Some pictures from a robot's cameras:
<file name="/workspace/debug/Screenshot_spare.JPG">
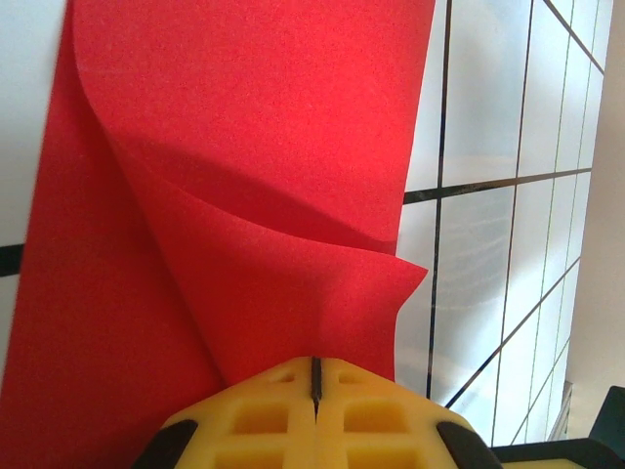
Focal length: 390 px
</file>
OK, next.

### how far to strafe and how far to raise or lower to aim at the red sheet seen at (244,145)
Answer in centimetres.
left by 1.4 and up by 5.5

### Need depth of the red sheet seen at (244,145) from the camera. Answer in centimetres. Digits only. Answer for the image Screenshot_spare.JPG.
7.6

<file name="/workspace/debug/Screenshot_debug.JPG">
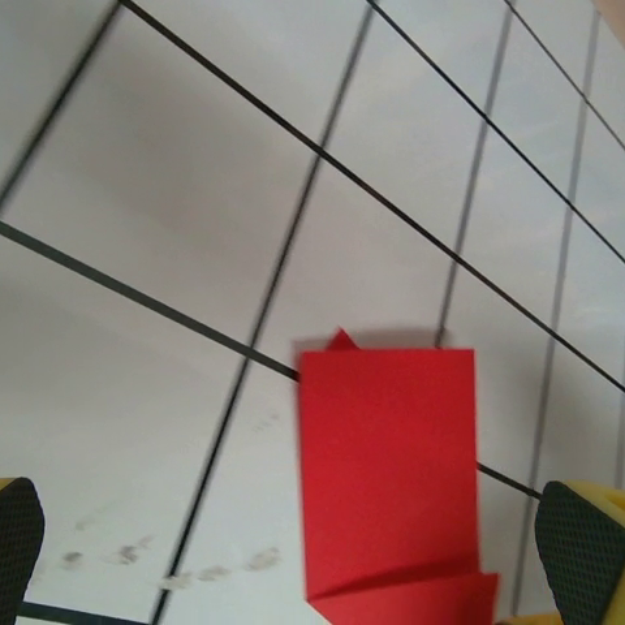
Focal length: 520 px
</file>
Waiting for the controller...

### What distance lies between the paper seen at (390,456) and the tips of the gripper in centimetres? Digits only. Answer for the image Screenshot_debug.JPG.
14.9

